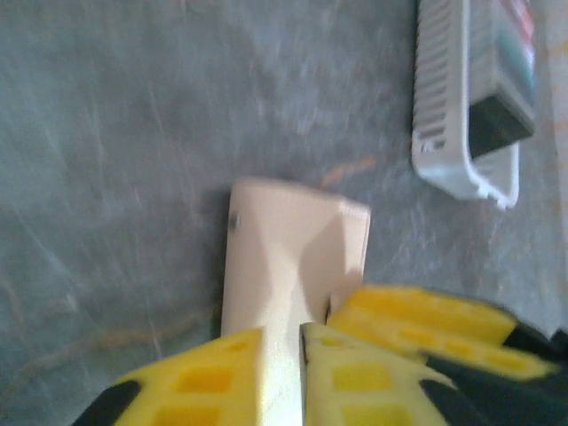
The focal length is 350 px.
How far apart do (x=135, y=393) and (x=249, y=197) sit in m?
0.08

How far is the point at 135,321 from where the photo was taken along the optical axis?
11.7cm

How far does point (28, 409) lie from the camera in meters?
0.10

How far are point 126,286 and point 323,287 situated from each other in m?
0.08

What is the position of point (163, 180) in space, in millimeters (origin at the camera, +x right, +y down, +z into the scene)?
(-42, -12, 128)

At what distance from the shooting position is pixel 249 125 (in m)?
0.16

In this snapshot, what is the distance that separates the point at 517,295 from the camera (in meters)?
0.38

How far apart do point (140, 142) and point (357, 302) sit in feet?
0.35

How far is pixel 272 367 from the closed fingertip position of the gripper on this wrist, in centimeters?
4.4

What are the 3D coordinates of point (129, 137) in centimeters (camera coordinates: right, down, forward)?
(-5.2, -2.7, 12.1)

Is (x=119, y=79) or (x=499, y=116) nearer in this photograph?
(x=119, y=79)

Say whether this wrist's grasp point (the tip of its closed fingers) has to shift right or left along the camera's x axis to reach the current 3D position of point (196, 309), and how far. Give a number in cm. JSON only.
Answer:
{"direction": "left", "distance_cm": 3.3}

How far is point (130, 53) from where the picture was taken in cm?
12.3

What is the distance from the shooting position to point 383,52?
0.771 feet

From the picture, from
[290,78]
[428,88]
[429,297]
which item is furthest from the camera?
[428,88]

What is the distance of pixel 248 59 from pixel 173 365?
13.4 cm

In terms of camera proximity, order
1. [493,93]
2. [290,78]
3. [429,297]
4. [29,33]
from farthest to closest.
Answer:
1. [493,93]
2. [290,78]
3. [429,297]
4. [29,33]

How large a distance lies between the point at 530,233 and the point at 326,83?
1.253ft

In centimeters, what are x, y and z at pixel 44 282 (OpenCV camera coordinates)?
(-6.9, 2.0, 10.1)

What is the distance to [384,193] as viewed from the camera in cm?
22.2

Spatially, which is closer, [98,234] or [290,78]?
[98,234]

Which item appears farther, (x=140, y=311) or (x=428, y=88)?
(x=428, y=88)

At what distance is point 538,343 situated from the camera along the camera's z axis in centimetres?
12.6

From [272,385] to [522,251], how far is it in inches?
15.49

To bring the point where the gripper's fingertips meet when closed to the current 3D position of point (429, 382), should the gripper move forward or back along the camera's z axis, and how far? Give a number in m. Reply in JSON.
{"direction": "back", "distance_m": 0.032}

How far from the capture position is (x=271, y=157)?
0.532 feet

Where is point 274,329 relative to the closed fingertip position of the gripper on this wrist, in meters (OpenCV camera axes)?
(-0.003, 0.008, 0.036)
